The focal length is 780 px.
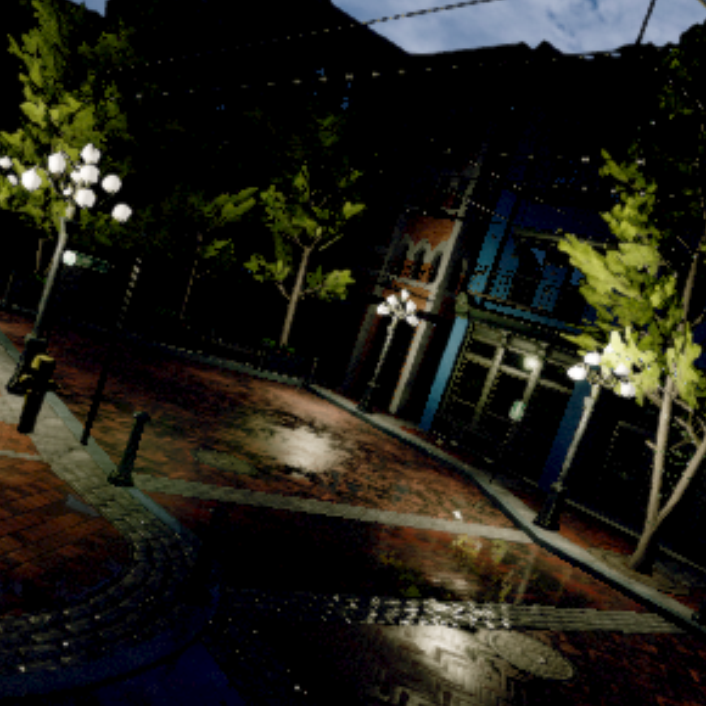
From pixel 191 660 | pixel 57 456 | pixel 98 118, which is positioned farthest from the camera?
pixel 98 118

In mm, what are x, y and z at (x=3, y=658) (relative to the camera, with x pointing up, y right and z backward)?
(-1991, -2247, -4960)

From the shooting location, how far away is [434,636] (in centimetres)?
780

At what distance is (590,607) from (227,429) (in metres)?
7.18

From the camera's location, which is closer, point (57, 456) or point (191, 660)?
point (191, 660)

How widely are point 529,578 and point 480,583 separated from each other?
1.40 meters

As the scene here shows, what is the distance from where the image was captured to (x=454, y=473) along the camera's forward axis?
18143mm

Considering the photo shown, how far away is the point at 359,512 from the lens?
38.3 ft

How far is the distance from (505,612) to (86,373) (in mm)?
9682

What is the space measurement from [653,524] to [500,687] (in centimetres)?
740

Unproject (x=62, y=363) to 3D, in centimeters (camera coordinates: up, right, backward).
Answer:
(-28, -569, -1549)

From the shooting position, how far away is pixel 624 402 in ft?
63.4

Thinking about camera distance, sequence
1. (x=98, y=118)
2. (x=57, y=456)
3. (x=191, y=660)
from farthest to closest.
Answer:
(x=98, y=118) > (x=57, y=456) > (x=191, y=660)

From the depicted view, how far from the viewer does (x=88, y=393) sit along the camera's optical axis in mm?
13689

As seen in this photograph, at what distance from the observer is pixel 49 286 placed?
37.2 feet

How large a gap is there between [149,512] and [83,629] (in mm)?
2808

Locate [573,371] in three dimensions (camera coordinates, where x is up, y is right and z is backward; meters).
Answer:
(-0.40, 4.25, -14.81)

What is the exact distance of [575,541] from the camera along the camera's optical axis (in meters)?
14.4

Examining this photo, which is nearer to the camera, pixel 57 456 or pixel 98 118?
pixel 57 456

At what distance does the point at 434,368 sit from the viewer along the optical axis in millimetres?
25838

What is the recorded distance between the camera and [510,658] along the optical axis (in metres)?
7.85

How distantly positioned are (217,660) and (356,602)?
2.40 metres
